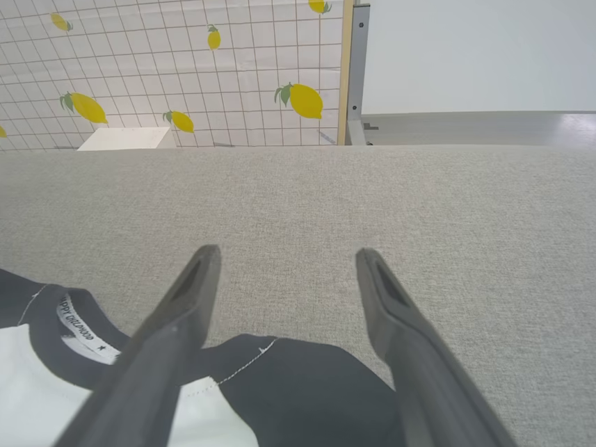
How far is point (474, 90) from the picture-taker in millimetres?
917

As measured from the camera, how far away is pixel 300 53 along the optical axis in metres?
0.722

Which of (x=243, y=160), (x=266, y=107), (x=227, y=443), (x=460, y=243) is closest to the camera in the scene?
(x=227, y=443)

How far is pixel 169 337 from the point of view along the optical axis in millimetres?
75

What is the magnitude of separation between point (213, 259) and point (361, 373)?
0.133m

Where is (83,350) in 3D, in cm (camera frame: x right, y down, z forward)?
(-13.0, 7.7, 19.7)

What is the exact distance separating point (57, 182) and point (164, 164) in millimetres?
114

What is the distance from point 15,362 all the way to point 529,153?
49.4 cm

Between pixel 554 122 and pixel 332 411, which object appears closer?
pixel 332 411

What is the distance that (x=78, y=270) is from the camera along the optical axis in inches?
9.97

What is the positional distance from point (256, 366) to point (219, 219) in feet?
0.448

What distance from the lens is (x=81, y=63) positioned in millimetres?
759

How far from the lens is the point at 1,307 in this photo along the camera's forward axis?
0.224 m

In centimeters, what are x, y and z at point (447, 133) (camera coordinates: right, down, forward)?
(42.3, -25.5, 100.3)

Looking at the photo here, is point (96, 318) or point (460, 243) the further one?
point (460, 243)

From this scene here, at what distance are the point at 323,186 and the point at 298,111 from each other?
1.739 ft

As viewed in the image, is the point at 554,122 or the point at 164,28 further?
the point at 554,122

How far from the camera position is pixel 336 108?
0.800 m

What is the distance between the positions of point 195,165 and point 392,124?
766 mm

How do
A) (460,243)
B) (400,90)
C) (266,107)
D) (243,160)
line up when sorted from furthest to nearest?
(400,90) → (266,107) → (243,160) → (460,243)

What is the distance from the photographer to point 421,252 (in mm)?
268

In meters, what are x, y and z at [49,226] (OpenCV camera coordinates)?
(-0.225, 0.003, 0.292)

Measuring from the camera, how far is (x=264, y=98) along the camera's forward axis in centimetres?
79.4
